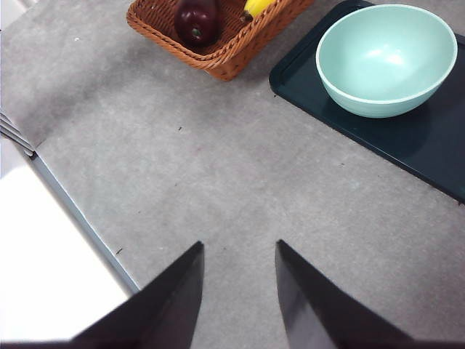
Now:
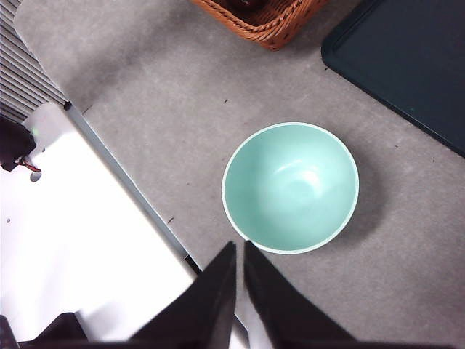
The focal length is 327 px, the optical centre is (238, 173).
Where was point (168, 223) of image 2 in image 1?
[117, 254]
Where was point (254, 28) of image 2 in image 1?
[202, 57]
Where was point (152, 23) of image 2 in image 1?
[110, 60]
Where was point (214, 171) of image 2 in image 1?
[167, 198]
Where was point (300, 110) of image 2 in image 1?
[251, 135]
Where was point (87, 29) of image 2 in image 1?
[47, 67]
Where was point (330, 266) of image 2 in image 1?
hidden
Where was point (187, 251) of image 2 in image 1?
[135, 283]
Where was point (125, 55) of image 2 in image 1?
[82, 90]
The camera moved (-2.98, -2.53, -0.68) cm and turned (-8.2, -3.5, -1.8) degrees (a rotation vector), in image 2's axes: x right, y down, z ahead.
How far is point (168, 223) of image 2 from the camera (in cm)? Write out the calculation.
Match in image 1: (117, 254)
Lens distortion: small
Without the rotation = (117, 254) rotated by (8.2, 3.5, 1.8) degrees = (140, 201)
Shift in x = 140 - 168 = -28 px
Pixels from centre = 140 - 238 = -98 px
Depth = (focal length · move right - pixels from centre · move ahead) / shift = (327 · (-2.98) - (-98) · (-0.68)) / (-28) = (-974.46 - 66.64) / (-28) = -1041.1 / (-28) = 37.2 cm
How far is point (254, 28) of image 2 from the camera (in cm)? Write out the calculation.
Match in image 1: (202, 57)
Lens distortion: small
Without the rotation = (202, 57) rotated by (8.2, 3.5, 1.8) degrees = (225, 1)
Shift in x = 225 - 254 = -29 px
Pixels from centre = 225 - 238 = -13 px
Depth = (focal length · move right - pixels from centre · move ahead) / shift = (327 · (-2.98) - (-13) · (-0.68)) / (-29) = (-974.46 - 8.84) / (-29) = -983.3 / (-29) = 33.9 cm
